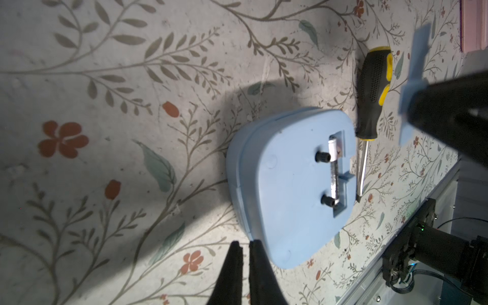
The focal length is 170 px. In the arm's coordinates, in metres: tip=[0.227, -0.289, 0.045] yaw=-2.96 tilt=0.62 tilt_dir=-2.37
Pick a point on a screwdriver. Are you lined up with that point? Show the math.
Screwdriver: pixel (375, 77)
Where the gripper would land if lowered vertically: (221, 223)
Offset right in the picture ≈ 0.146 m
Offset up in the picture ≈ 0.105 m
Picture right, in the arm's axes = (cos(yaw), sin(yaw)) = (cos(-2.96), sin(-2.96)) = (-0.984, -0.181)
Picture up, in the arm's axes = (-sin(yaw), cos(yaw)) = (0.181, -0.984)
Move = offset right × picture right + offset up × picture up = 0.146 × (-0.984, -0.181) + 0.105 × (0.181, -0.984) = (-0.125, -0.130) m
Target = tip + move = (0.227, -0.289) + (-0.125, -0.130) = (0.102, -0.419) m
Distance to move = √((-0.125)² + (-0.130)²) = 0.180 m
Lined up (within 0.02 m)? 0.180 ≥ 0.02, so no
